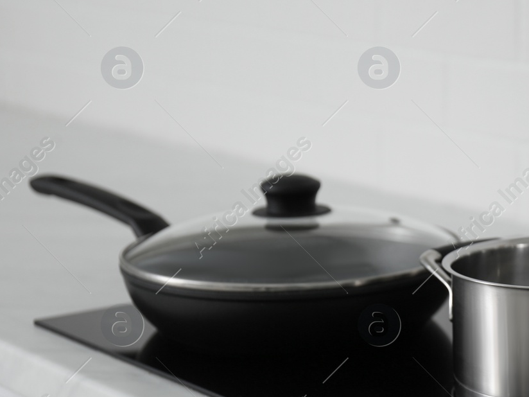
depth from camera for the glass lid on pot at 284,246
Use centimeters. Maybe 151.4 cm.
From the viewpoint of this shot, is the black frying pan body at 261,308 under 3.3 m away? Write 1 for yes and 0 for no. 1
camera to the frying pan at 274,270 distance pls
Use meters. The frying pan at 274,270 sits about 1.477 m away.
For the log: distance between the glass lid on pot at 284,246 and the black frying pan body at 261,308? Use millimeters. Looks like 75 mm.
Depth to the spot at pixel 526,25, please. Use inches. Depth: 79.6 in.
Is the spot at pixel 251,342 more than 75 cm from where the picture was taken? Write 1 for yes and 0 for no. 1
